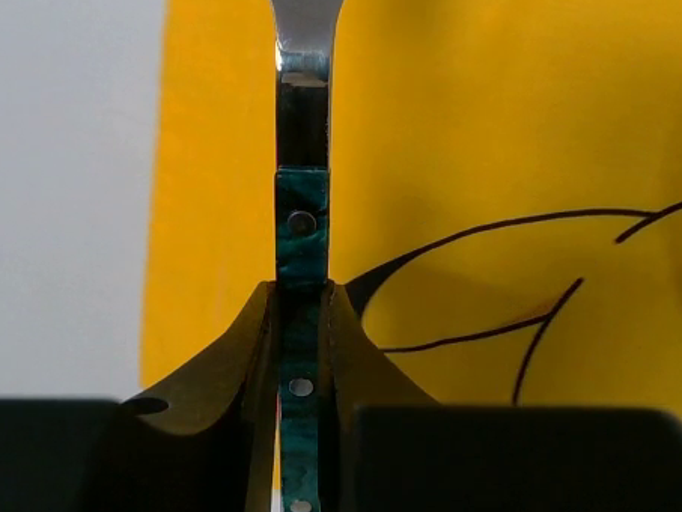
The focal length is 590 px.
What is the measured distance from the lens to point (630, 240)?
150mm

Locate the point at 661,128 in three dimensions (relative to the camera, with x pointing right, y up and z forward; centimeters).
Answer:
(7.6, 3.0, 14.0)

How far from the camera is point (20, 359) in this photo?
0.35 meters

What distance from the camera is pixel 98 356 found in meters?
0.30

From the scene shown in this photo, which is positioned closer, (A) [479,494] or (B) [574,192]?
(A) [479,494]

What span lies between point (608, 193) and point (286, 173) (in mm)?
84

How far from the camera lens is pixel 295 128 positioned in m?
0.12

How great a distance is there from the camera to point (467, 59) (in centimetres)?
16.0

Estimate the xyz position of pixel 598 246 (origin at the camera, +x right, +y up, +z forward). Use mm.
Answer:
(67, 3, 155)

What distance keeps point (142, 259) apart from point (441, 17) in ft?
0.55

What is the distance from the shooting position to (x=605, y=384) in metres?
0.16

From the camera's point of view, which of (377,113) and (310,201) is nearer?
(310,201)

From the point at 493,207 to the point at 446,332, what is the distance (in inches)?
1.68

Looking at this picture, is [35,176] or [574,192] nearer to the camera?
[574,192]

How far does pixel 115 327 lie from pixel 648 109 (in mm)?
244

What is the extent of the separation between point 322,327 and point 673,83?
100 millimetres

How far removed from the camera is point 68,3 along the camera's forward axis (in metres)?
0.25

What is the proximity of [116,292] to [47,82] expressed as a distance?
0.343 ft

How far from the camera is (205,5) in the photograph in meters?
0.21

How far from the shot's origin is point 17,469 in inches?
1.24

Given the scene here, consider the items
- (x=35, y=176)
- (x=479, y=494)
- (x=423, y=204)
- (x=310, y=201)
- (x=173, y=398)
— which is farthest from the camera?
(x=35, y=176)

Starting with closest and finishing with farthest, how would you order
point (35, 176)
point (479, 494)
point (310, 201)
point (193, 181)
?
point (479, 494)
point (310, 201)
point (193, 181)
point (35, 176)

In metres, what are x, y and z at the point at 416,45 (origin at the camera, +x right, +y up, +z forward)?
(0.022, 0.060, 0.167)
